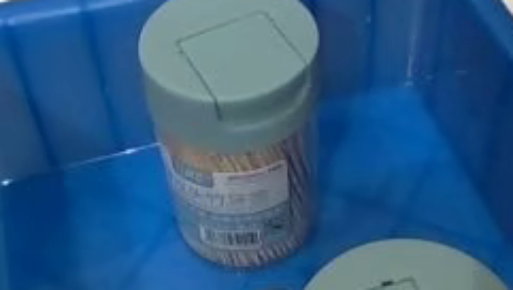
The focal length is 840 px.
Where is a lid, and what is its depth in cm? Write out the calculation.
Location: (230, 47)
Edge pixels: (143, 68), (313, 68)
Size in pixels = 313 - 143 = 170 px
True size: about 4.4 cm
Distance = focal length * true size / size in pixels = 840 * 4.4 / 170 = 21.7 cm
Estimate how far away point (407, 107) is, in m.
0.324
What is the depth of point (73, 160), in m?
0.294
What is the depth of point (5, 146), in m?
0.278
